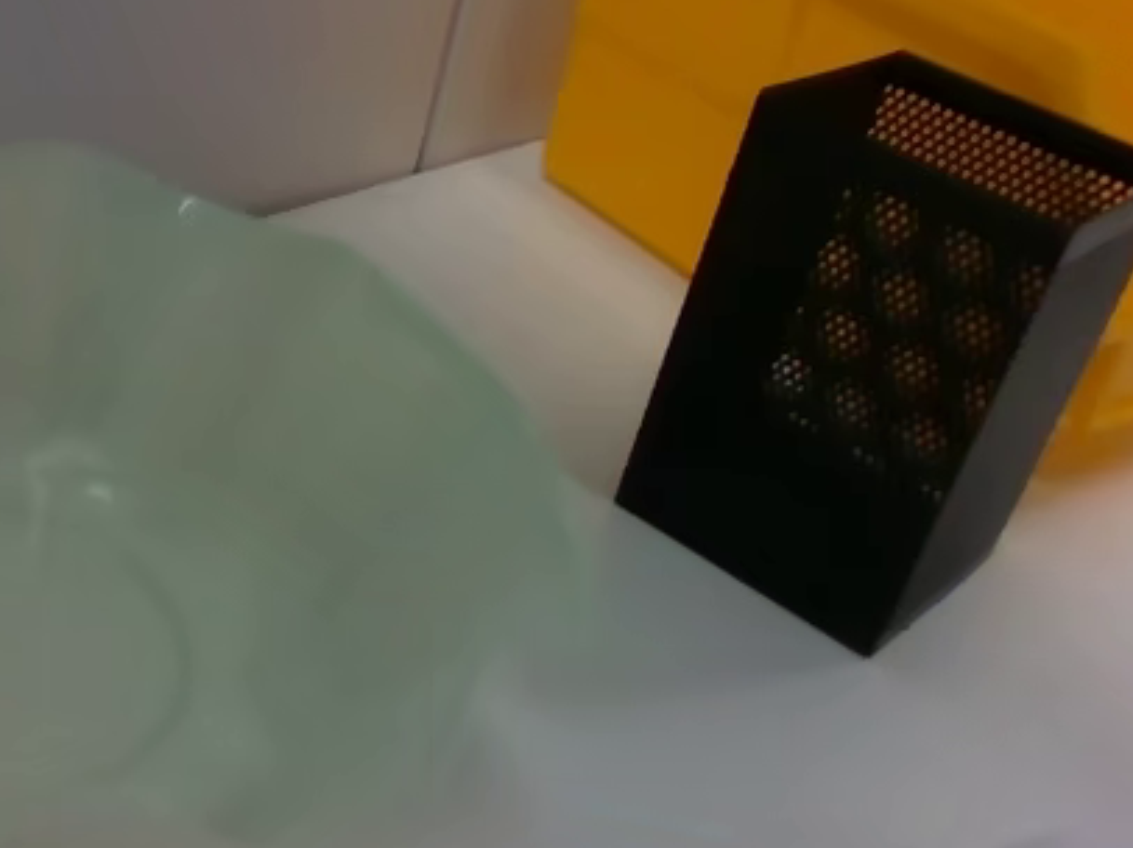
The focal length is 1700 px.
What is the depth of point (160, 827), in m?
0.288
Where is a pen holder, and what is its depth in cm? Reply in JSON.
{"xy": [877, 380], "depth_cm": 36.5}
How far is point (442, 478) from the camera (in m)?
0.344
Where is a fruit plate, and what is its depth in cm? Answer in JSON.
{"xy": [431, 380], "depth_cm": 35.2}
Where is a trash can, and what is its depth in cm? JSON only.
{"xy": [793, 48], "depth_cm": 47.5}
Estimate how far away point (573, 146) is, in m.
0.560
